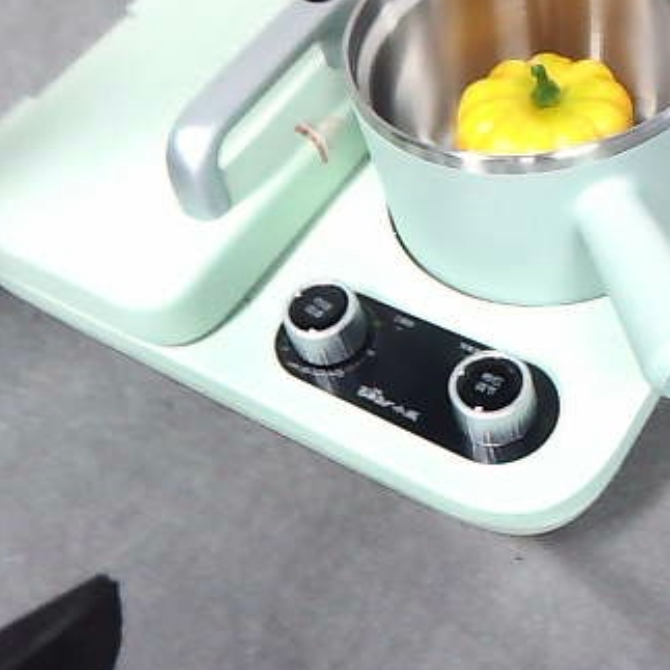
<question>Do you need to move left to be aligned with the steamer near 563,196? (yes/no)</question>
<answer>no</answer>
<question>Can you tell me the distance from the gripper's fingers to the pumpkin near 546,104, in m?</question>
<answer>0.293 metres</answer>
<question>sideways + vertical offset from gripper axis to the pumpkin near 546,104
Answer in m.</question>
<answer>right 0.041 metres; up 0.039 metres</answer>
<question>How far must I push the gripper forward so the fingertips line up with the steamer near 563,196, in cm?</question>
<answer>24.3 centimetres</answer>
